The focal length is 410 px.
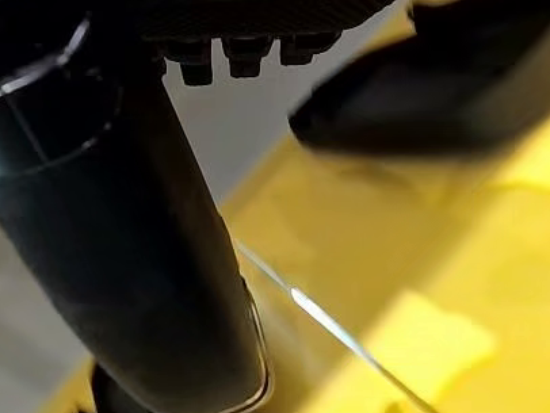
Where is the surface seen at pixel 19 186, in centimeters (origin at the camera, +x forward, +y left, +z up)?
(5.4, 3.7, 0.3)

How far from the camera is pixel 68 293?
0.213ft

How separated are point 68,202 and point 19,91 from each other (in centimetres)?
1.7

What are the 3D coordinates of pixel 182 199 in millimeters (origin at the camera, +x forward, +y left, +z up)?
(68, 16, 1)

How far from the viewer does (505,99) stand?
0.895 feet

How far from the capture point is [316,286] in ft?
0.997

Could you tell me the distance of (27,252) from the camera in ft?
0.203

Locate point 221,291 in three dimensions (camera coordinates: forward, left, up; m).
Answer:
(0.079, 0.010, -0.016)

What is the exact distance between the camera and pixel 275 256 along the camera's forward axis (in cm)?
36.6

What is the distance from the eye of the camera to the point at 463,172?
0.289 meters

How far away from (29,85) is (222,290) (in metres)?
0.049

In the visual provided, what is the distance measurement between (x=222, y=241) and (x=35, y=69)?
0.151 ft

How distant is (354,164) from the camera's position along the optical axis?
1.267 ft

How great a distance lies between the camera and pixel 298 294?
0.309 metres

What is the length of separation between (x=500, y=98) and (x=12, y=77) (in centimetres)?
28.7

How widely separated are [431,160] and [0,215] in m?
0.306

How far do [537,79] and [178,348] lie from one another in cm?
28.1

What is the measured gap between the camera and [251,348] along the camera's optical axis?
0.305ft
